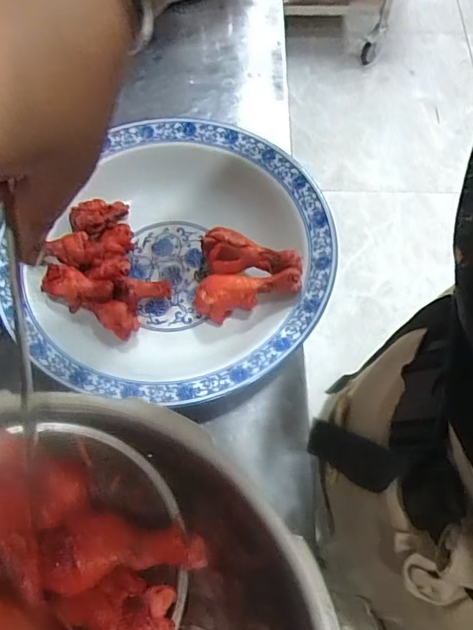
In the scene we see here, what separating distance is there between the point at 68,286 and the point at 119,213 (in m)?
0.125

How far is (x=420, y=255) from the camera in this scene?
1616 mm

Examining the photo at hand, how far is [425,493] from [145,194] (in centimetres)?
45.7

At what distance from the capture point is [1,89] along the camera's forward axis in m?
0.169

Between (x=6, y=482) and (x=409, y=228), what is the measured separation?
1567 millimetres

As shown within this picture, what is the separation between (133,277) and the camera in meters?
0.559

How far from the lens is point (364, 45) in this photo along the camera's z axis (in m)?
2.121

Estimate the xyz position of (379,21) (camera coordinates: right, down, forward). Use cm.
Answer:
(57.5, -117.8, 209.4)

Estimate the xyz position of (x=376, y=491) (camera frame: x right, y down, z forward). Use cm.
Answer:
(8.6, 10.9, 30.4)

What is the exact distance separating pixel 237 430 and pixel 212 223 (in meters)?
0.249

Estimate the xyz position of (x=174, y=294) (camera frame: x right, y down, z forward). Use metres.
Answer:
(-0.070, -0.022, 0.560)

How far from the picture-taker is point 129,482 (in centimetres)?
33.7

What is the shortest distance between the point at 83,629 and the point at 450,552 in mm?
209

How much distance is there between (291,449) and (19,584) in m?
0.290

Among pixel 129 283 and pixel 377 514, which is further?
pixel 129 283

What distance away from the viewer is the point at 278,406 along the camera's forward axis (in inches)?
20.64

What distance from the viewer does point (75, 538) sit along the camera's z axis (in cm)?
29.2

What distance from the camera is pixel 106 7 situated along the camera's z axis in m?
0.179

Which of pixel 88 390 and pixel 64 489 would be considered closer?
pixel 64 489

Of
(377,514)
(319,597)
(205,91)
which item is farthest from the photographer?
(205,91)

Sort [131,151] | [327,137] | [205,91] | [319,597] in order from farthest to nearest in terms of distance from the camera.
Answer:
1. [327,137]
2. [205,91]
3. [131,151]
4. [319,597]

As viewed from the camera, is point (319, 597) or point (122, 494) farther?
point (122, 494)

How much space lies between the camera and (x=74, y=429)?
0.331 m
